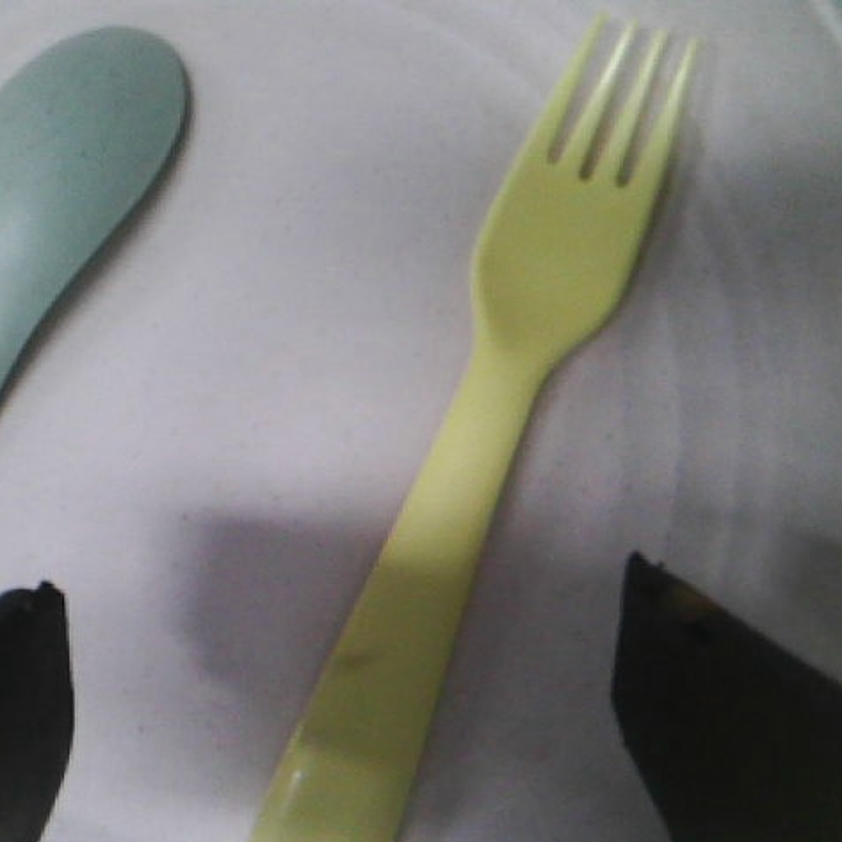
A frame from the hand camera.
* **lateral correction for the fork at (506, 445):** right
* **tool tip to the fork at (506, 445) along axis:** 3.6 cm
